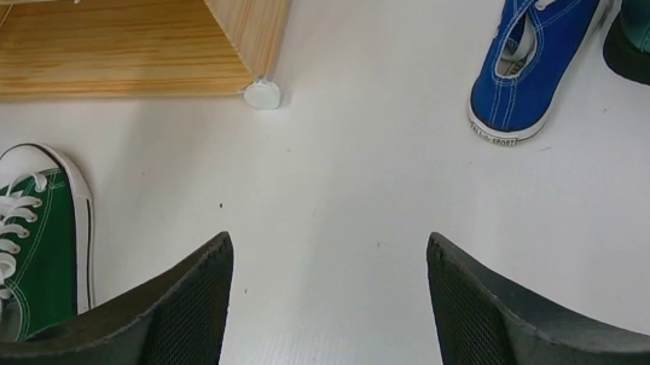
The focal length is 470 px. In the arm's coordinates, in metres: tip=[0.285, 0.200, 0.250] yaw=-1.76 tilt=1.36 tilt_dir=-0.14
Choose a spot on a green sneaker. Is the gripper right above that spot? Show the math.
Green sneaker: at (34, 256)
Spot straight below the gripper: (404, 351)
Offset right in the image ≈ -0.309 m
Offset up in the image ≈ 0.081 m
Image right, in the arm's axes = (cos(yaw), sin(yaw)) = (cos(-1.76), sin(-1.76)) = (-0.188, -0.982)
Image up, in the arm's axes = (-sin(yaw), cos(yaw)) = (0.982, -0.188)
Move = offset right × image right + offset up × image up = -0.309 × (-0.188, -0.982) + 0.081 × (0.982, -0.188) = (0.138, 0.288) m
Target = tip + move = (0.285, 0.200) + (0.138, 0.288) = (0.423, 0.488) m
Length of the move = √(0.138² + 0.288²) = 0.319 m
Lined up (within 0.02 m)? 0.319 ≥ 0.02, so no
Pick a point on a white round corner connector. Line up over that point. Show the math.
White round corner connector: at (265, 93)
Spot straight below the gripper: (404, 351)
Offset right in the image ≈ -0.114 m
Offset up in the image ≈ 0.239 m
Image right, in the arm's axes = (cos(yaw), sin(yaw)) = (cos(-1.76), sin(-1.76)) = (-0.188, -0.982)
Image up, in the arm's axes = (-sin(yaw), cos(yaw)) = (0.982, -0.188)
Move = offset right × image right + offset up × image up = -0.114 × (-0.188, -0.982) + 0.239 × (0.982, -0.188) = (0.256, 0.067) m
Target = tip + move = (0.285, 0.200) + (0.256, 0.067) = (0.541, 0.267) m
Length of the move = √(0.256² + 0.067²) = 0.265 m
Already lined up (within 0.02 m)? 0.265 ≥ 0.02, so no
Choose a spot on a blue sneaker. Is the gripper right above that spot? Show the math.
Blue sneaker: at (557, 3)
Spot straight below the gripper: (404, 351)
Offset right in the image ≈ 0.157 m
Offset up in the image ≈ 0.266 m
Image right, in the arm's axes = (cos(yaw), sin(yaw)) = (cos(-1.76), sin(-1.76)) = (-0.188, -0.982)
Image up, in the arm's axes = (-sin(yaw), cos(yaw)) = (0.982, -0.188)
Move = offset right × image right + offset up × image up = 0.157 × (-0.188, -0.982) + 0.266 × (0.982, -0.188) = (0.232, -0.204) m
Target = tip + move = (0.285, 0.200) + (0.232, -0.204) = (0.517, -0.004) m
Length of the move = √(0.232² + (-0.204)²) = 0.309 m
Lined up (within 0.02 m)? 0.309 ≥ 0.02, so no
